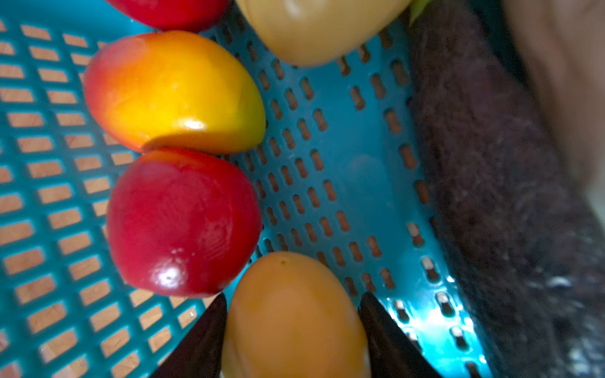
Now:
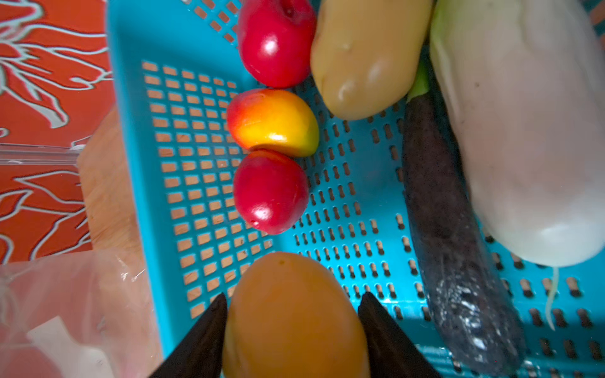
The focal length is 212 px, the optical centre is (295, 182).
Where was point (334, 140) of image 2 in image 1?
[290, 115]
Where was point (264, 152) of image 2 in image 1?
[165, 154]
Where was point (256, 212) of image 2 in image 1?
[154, 277]
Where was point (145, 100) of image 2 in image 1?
out of view
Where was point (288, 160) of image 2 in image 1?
[213, 161]
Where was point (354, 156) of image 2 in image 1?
[327, 137]
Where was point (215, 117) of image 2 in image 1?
[73, 103]
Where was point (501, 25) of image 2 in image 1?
out of view
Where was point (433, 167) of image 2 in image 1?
[500, 131]
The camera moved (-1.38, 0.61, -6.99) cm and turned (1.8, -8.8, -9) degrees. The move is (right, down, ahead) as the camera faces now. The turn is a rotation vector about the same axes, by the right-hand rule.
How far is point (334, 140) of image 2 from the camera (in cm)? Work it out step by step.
In image 1: (290, 115)
Lens distortion: small
With the camera's turn undone = (290, 115) rotated by (-1.8, 8.8, 9) degrees = (333, 124)
Disparity in y = 124 − 140 = -16 px
Pixels from centre = 124 − 182 = -58 px
Depth = (focal length × move down − pixels from centre × move ahead) ÷ disparity = (212 × 0.61 − (-58) × (-6.99)) ÷ (-16) = (129.32 − 405.42) ÷ (-16) = -276.1 ÷ (-16) = 17.3 cm
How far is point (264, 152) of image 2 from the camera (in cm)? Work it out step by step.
In image 1: (165, 154)
Lens distortion: small
With the camera's turn undone = (165, 154) rotated by (-1.8, 8.8, 9) degrees = (211, 147)
Disparity in x = 211 − 264 = -53 px
Pixels from centre = 211 − 295 = -84 px
Depth = (focal length × move right − pixels from centre × move ahead) ÷ disparity = (212 × (-1.38) − (-84) × (-6.99)) ÷ (-53) = (-292.56 − 587.16) ÷ (-53) = -879.72 ÷ (-53) = 16.6 cm
